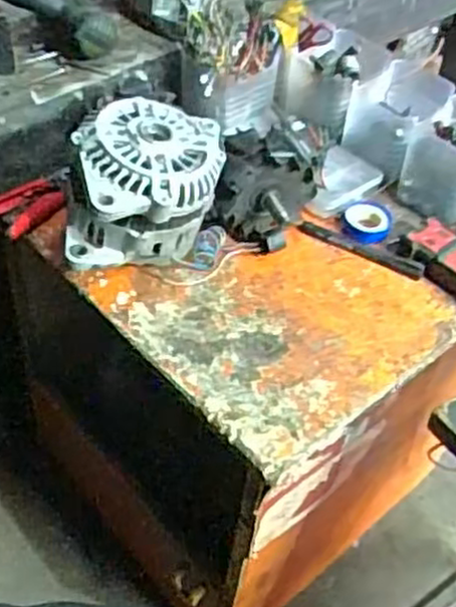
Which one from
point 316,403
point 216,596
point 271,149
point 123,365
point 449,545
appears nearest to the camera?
point 316,403

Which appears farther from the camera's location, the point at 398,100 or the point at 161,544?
the point at 161,544

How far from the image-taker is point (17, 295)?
0.917 m

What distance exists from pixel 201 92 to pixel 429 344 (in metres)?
0.377

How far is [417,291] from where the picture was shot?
0.772 m

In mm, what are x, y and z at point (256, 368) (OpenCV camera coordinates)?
(26, 59, 689)

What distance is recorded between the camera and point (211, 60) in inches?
33.08

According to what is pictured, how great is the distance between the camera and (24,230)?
0.785 meters

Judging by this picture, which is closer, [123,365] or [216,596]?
[216,596]

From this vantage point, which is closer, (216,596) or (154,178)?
(154,178)

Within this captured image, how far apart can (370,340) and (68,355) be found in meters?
0.440

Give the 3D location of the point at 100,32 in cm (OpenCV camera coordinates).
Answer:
(-14.8, -31.6, 86.4)

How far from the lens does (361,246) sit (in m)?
0.812

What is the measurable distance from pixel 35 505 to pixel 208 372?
1.767ft

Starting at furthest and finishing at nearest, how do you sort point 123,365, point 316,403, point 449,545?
1. point 449,545
2. point 123,365
3. point 316,403

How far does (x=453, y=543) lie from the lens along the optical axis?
3.705 ft

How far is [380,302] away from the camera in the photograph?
76.0 cm

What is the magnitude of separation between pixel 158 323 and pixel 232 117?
313 millimetres

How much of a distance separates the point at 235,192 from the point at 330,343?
178 millimetres

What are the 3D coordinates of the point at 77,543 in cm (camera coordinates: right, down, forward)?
(-22.0, 35.2, 109.3)

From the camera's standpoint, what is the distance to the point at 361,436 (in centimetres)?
74.4

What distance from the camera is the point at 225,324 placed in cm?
72.5

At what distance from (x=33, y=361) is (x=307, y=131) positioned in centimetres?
46.4
